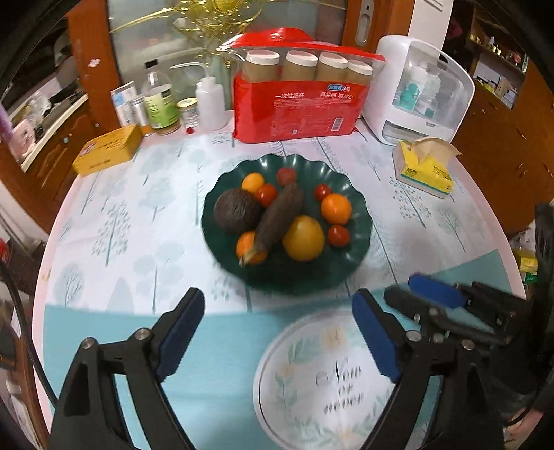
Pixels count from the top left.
<question>Does the yellow box at [107, 150] or the long brown root at [280, 217] sit farther from the camera?</question>
<answer>the yellow box</answer>
<question>Taking 62 centimetres as the threshold, is the dark green scalloped plate at [305, 280] beyond it from the camera? Answer yes or no.</question>
<answer>no</answer>
<question>Tell me the distance from the viewpoint to the yellow tissue pack at [424, 170]. Answer in cm.</question>
<answer>about 33.5 centimetres</answer>
<question>Compare the depth of the avocado at [235, 211] and the white cabinet-like appliance at [415, 93]. Which is farther?</question>
<answer>the white cabinet-like appliance</answer>
<question>Quick one: depth of point [143, 106], in cm?</question>
<answer>about 36.4 centimetres</answer>
